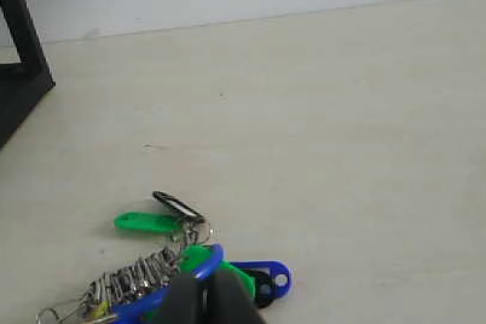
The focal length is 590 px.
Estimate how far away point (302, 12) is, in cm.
66.7
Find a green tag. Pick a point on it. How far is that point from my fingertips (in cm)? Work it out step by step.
Where the fingertips would meet: at (206, 314), depth ≈ 12.0 cm
Green tag: at (133, 220), depth ≈ 41.1 cm
Ahead = object depth − fingertip depth = 41.1 − 12.0 = 29.1 cm
Right of the fingertips ≈ -5.1 cm
Down from the fingertips ≈ 1.2 cm
Distance = √(ahead² + right² + down²) = √(29.1² + (-5.1)² + 1.2²) = 29.6 cm
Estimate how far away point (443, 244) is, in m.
0.359
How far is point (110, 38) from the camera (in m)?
0.698
